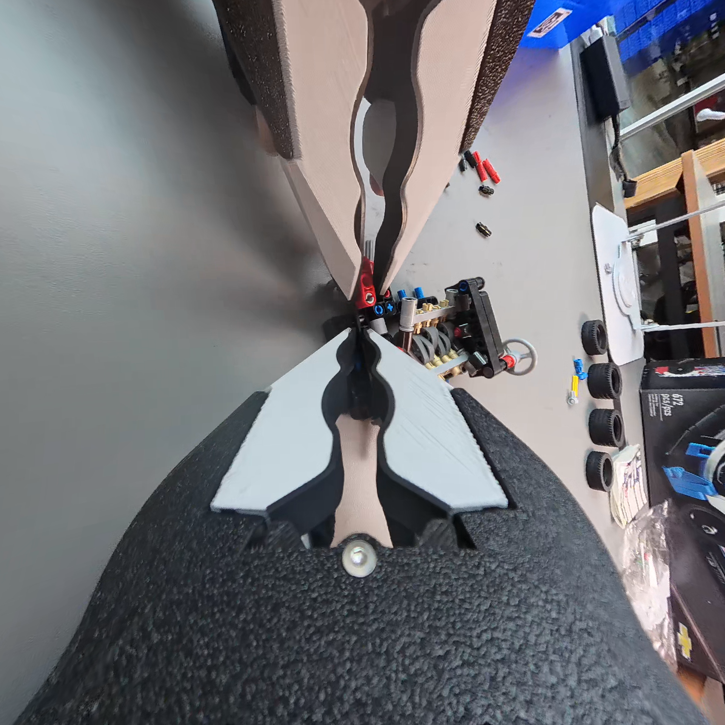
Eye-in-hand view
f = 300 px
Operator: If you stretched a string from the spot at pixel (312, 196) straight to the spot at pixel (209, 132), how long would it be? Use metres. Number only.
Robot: 0.077
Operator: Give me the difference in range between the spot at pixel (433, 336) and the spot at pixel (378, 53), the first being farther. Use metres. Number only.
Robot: 0.056
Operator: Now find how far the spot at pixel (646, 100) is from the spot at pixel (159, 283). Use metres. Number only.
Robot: 5.643
